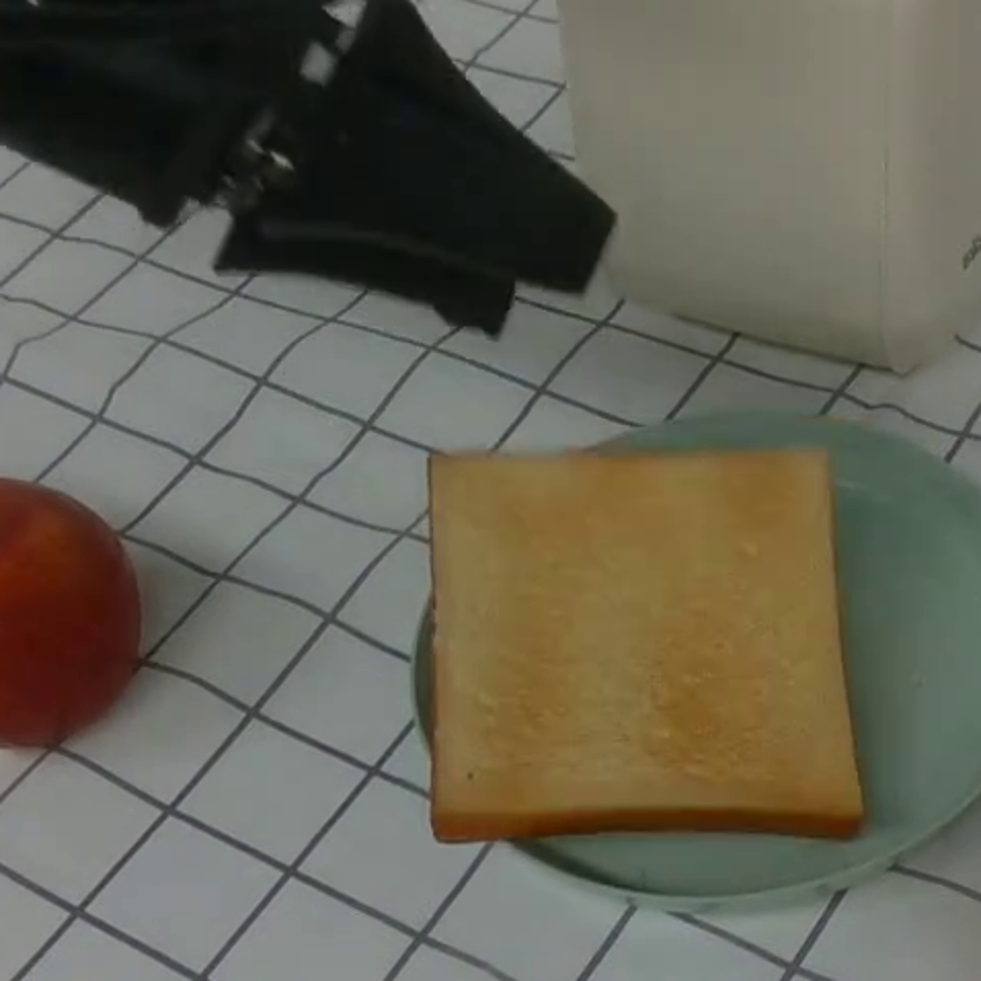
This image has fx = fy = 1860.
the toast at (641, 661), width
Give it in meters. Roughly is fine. 0.12 m
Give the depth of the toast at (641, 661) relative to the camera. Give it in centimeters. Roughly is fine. 52 cm
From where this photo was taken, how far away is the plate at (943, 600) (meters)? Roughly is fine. 0.56 m
